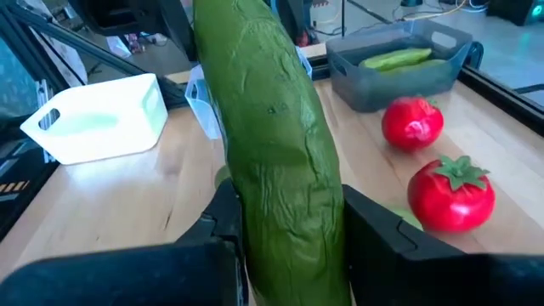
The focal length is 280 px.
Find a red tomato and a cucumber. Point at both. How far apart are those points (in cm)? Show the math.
Red tomato: pixel (412, 120), depth ~ 32.9 cm
Cucumber: pixel (280, 152), depth ~ 8.1 cm
Offset across the image ~ 16.9 cm
Depth offset = 32.9 - 8.1 = 24.8 cm
Straight-line distance = sqrt(offset across the image**2 + depth offset**2) = sqrt(16.9**2 + 24.8**2) = 30.0 cm
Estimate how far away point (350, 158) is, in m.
0.373
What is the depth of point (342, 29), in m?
2.863
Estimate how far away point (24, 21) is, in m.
0.452
